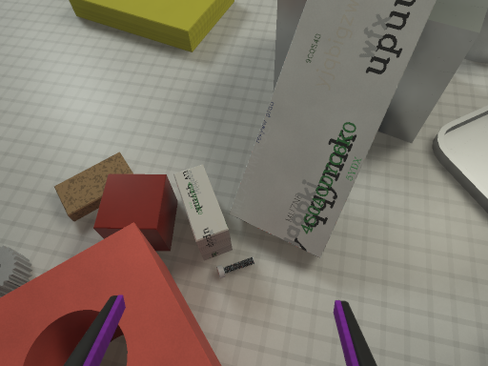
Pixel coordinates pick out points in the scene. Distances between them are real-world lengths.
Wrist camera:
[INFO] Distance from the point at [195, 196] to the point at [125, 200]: 1.9 in
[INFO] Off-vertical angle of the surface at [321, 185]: 49 degrees
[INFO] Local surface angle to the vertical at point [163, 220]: 0 degrees
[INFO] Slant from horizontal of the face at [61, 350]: 90 degrees
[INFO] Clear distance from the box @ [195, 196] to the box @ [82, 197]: 1.6 in
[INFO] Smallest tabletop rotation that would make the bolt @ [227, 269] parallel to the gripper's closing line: 21 degrees
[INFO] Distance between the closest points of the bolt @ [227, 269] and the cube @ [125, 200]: 1.5 in
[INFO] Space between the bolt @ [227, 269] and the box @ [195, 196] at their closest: 0.4 in
